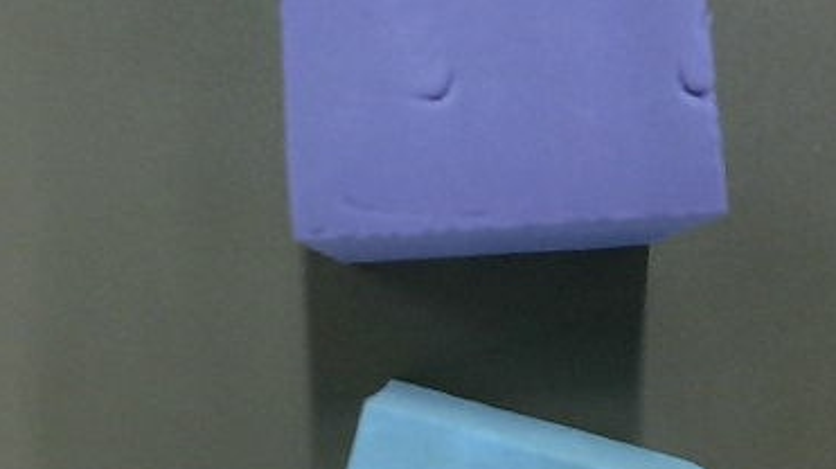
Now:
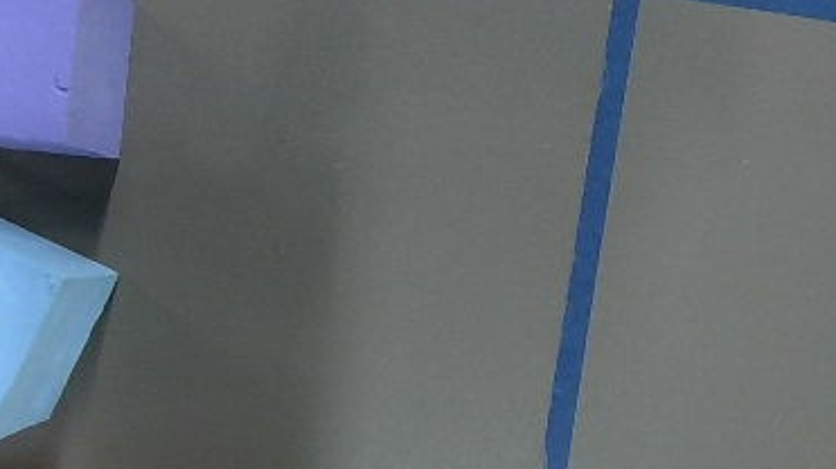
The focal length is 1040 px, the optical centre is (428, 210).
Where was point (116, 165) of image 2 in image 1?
[646, 257]
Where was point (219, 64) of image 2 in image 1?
[805, 36]
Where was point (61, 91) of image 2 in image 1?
[698, 97]
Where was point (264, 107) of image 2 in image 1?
out of view
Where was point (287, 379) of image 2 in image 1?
out of view
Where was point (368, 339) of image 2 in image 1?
out of view
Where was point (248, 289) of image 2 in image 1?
out of view
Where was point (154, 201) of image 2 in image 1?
[732, 316]
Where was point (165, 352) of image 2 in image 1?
out of view
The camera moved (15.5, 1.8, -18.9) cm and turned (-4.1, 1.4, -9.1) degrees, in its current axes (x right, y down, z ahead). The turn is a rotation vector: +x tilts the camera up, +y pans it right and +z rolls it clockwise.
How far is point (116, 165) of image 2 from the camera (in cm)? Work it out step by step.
In image 1: (646, 257)
Lens distortion: small
Corrected for the turn = (646, 257) rotated by (4.1, -1.4, 9.1) degrees = (615, 214)
Parallax in x = 615 - 116 = 499 px
Pixels from centre = 615 - 428 = 187 px
Depth = (focal length * move right - pixels from centre * move ahead) / parallax = (1040 * 15.5 - 187 * (-18.9)) / 499 = (16120 - (-3534.3)) / 499 = 19654.3 / 499 = 39.4 cm
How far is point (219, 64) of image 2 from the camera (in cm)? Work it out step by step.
In image 1: (805, 36)
Lens distortion: small
Corrected for the turn = (805, 36) rotated by (4.1, -1.4, 9.1) degrees = (810, 21)
Parallax in x = 810 - 219 = 591 px
Pixels from centre = 810 - 428 = 382 px
Depth = (focal length * move right - pixels from centre * move ahead) / parallax = (1040 * 15.5 - 382 * (-18.9)) / 591 = (16120 - (-7219.8)) / 591 = 23339.8 / 591 = 39.5 cm
